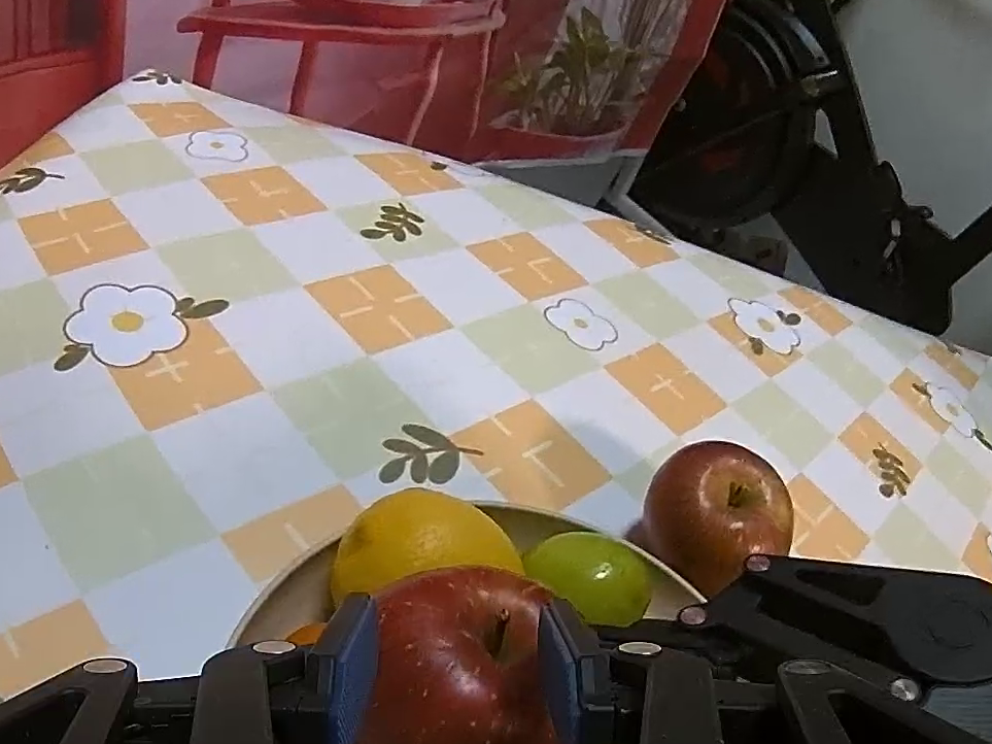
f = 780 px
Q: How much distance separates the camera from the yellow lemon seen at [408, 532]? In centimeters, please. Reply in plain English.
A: Around 22.1 cm.
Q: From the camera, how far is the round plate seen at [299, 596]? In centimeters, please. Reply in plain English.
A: The camera is 23.5 cm from the round plate seen at [299, 596].
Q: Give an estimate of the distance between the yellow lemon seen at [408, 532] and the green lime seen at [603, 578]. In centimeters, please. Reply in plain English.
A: The distance is about 7.0 cm.
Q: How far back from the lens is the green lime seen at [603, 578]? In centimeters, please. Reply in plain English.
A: 24.7 cm.
